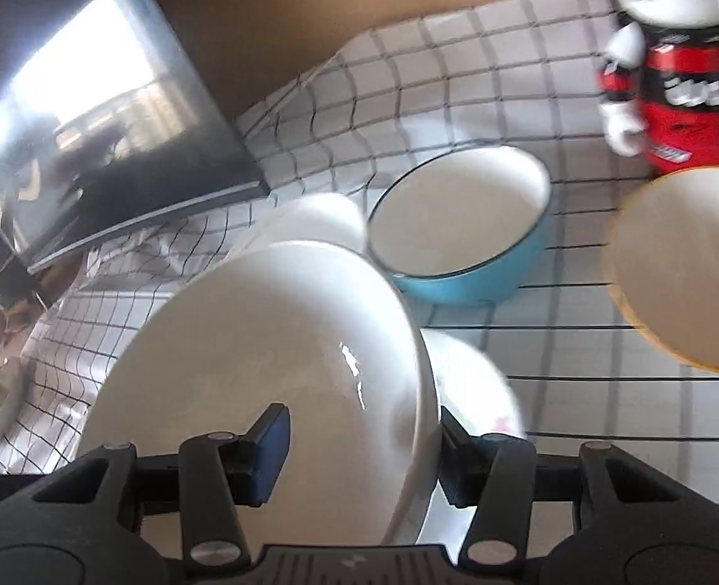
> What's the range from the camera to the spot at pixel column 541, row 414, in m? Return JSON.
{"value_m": 0.271}
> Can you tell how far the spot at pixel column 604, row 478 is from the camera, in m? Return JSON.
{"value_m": 0.070}
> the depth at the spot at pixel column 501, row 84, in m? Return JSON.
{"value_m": 0.382}
